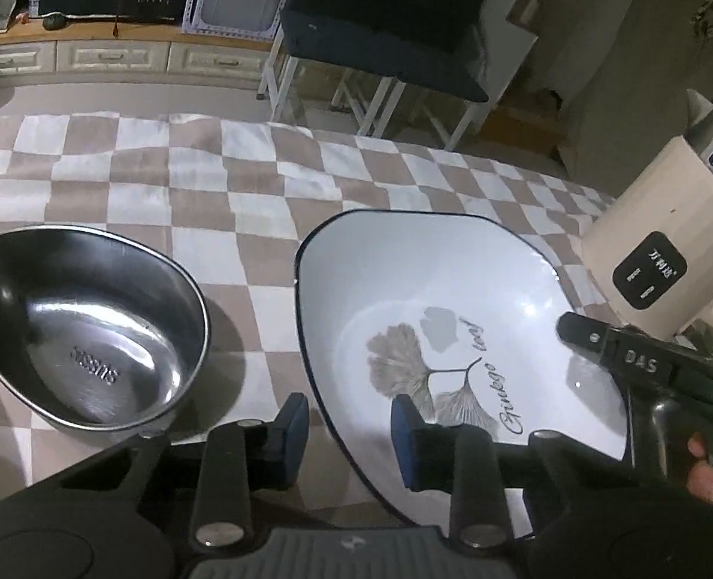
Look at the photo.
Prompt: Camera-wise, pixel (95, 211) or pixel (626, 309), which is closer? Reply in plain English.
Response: In this photo, of pixel (95, 211) and pixel (626, 309), the one closer to the camera is pixel (95, 211).

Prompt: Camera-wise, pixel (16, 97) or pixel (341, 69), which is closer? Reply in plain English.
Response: In this photo, of pixel (16, 97) and pixel (341, 69), the one closer to the camera is pixel (16, 97).

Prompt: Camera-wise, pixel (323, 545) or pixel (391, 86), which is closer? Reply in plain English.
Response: In this photo, of pixel (323, 545) and pixel (391, 86), the one closer to the camera is pixel (323, 545).

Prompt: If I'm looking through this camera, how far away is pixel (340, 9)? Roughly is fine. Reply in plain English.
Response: Pixel (340, 9) lies at roughly 1.5 m from the camera.

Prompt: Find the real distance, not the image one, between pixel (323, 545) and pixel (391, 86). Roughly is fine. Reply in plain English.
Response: The vector from pixel (323, 545) to pixel (391, 86) has a length of 1.7 m.

